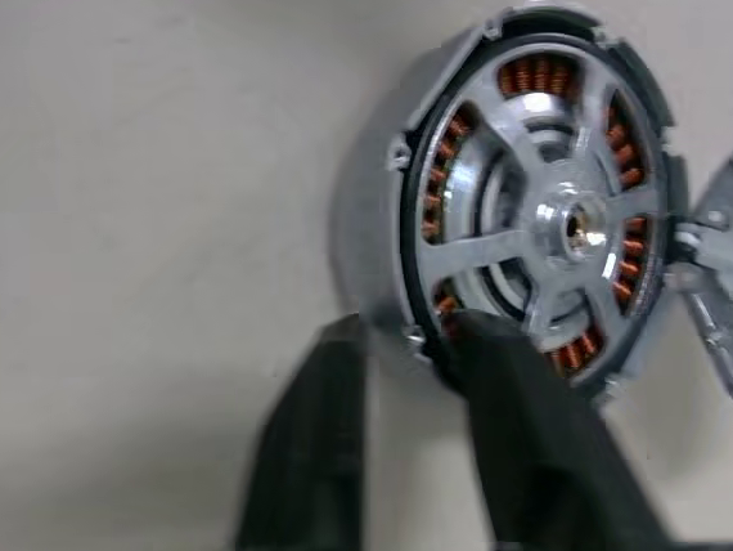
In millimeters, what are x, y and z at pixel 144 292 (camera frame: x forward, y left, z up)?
(93, 41, -3)

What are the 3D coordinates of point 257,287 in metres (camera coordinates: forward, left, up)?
(0.103, 0.022, -0.002)

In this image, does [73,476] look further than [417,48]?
No

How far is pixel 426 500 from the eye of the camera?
0.120 meters

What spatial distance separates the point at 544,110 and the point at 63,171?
99 millimetres

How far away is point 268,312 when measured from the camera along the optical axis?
104 mm

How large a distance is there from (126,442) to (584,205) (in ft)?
0.343

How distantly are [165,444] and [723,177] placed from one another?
0.137 m

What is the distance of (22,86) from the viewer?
0.266ft

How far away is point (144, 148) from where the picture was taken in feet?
0.299

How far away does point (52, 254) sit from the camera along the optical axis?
85 mm

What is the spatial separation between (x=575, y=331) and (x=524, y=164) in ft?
0.135

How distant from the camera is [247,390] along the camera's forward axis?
10.3cm

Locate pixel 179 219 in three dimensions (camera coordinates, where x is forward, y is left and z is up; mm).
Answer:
(95, 35, 11)

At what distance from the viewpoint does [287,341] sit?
10.7 centimetres

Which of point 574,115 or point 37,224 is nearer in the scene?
point 37,224

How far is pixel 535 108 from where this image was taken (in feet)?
0.371

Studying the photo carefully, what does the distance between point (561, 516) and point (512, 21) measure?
0.091m

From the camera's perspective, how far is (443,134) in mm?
99

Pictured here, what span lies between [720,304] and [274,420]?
0.108m

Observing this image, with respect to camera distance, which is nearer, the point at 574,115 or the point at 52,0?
the point at 52,0
